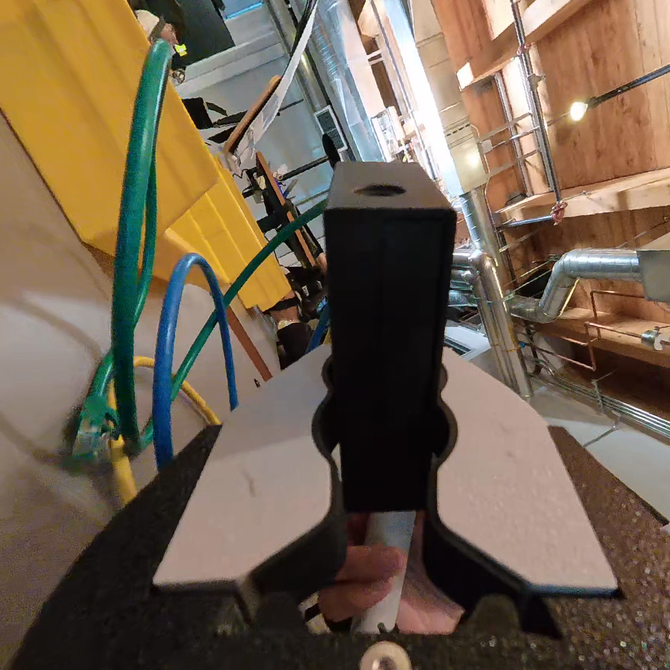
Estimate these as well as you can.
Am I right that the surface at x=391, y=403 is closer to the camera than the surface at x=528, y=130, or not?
Yes.
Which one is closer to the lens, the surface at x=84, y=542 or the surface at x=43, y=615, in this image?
surface at x=43, y=615
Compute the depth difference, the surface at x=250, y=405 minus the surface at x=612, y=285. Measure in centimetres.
-337.7
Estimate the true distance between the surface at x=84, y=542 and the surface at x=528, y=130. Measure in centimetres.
445.0
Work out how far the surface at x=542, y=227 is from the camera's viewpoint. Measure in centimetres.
409.8
